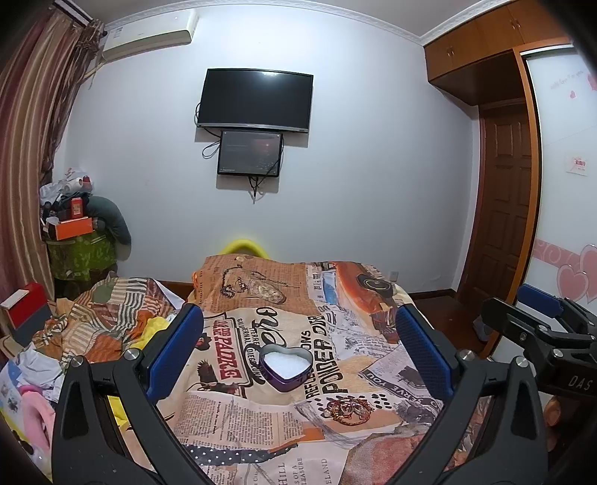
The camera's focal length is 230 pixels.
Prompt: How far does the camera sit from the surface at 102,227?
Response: The surface at 102,227 sits 1.10m from the camera.

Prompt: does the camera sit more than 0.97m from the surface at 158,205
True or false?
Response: true

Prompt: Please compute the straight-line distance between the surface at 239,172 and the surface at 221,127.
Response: Measured in 3D, the distance from the surface at 239,172 to the surface at 221,127 is 0.34m.

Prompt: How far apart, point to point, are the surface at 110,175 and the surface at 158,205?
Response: From the surface at 110,175 to the surface at 158,205 it is 0.51m.

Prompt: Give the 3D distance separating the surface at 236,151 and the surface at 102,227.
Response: Measured in 3D, the distance from the surface at 236,151 to the surface at 102,227 is 1.05m.

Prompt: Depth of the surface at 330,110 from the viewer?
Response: The image puts the surface at 330,110 at a depth of 1.42m.

